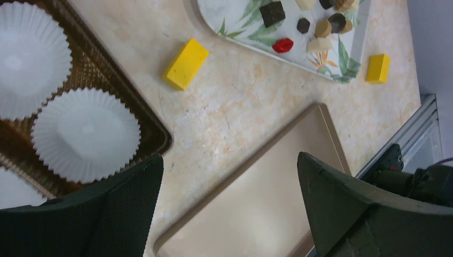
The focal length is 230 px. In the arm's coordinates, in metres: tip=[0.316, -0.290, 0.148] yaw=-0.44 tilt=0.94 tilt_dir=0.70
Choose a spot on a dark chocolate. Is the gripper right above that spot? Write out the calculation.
Dark chocolate: pixel (272, 13)
Where the gripper would land: (172, 140)
Gap right in the image: about 0.124 m
Gap up in the image: about 0.161 m
Image right, in the arm's axes = (cos(yaw), sin(yaw)) = (cos(-0.44), sin(-0.44)) = (0.905, -0.426)
Image up, in the arm's axes = (-sin(yaw), cos(yaw)) = (0.426, 0.905)
Move = gap right * image right + gap up * image up = 0.124 * (0.905, -0.426) + 0.161 * (0.426, 0.905) = (0.181, 0.093) m
Target = tip + move = (0.316, -0.290) + (0.181, 0.093) = (0.497, -0.197) m
Distance to move = sqrt(0.181^2 + 0.093^2) = 0.203 m
Lined up (within 0.02 m)? 0.203 >= 0.02, so no
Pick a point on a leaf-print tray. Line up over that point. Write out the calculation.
Leaf-print tray: pixel (232, 16)
Where the gripper would land: (172, 140)
Gap right in the image: about 0.072 m
Gap up in the image: about 0.151 m
Image right, in the arm's axes = (cos(yaw), sin(yaw)) = (cos(-0.44), sin(-0.44)) = (0.905, -0.426)
Image up, in the arm's axes = (-sin(yaw), cos(yaw)) = (0.426, 0.905)
Move = gap right * image right + gap up * image up = 0.072 * (0.905, -0.426) + 0.151 * (0.426, 0.905) = (0.129, 0.106) m
Target = tip + move = (0.316, -0.290) + (0.129, 0.106) = (0.445, -0.184) m
Distance to move = sqrt(0.129^2 + 0.106^2) = 0.167 m
Lined up before moving (within 0.02 m)? 0.167 >= 0.02, so no
